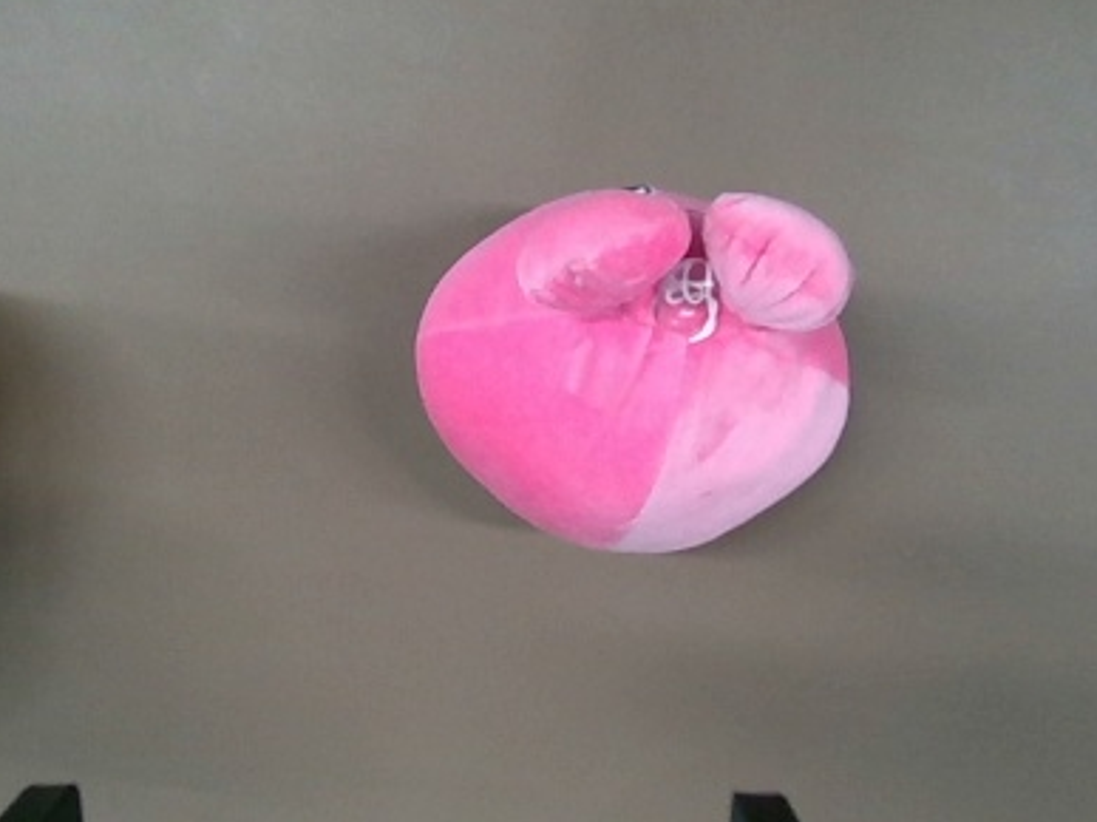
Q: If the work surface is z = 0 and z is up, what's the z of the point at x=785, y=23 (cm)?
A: 0.0 cm.
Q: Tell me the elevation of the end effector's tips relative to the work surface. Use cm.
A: 39.7 cm.
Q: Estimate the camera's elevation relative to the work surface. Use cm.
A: 54.7 cm.
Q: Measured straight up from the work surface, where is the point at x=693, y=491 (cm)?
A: 12.9 cm.
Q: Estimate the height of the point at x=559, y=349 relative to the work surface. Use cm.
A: 13.5 cm.
